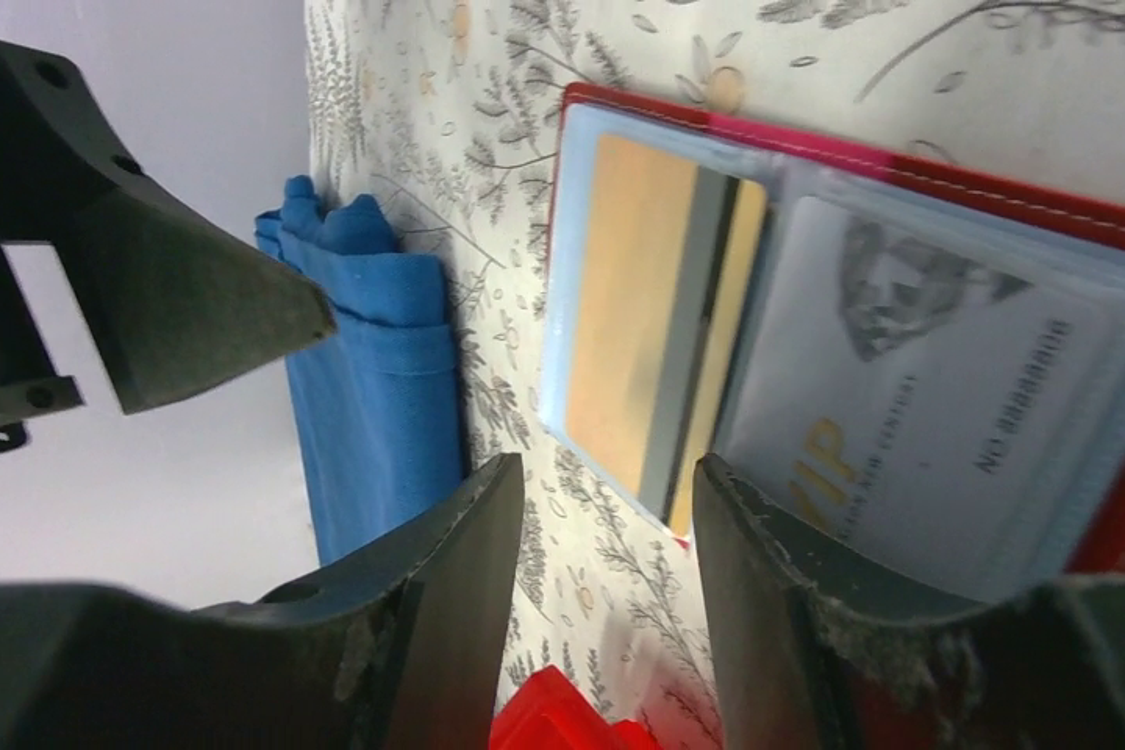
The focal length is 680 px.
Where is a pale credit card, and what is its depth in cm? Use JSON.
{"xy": [927, 344], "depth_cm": 10.5}
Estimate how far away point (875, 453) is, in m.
0.116
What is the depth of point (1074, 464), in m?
0.091
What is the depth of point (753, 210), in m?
0.128
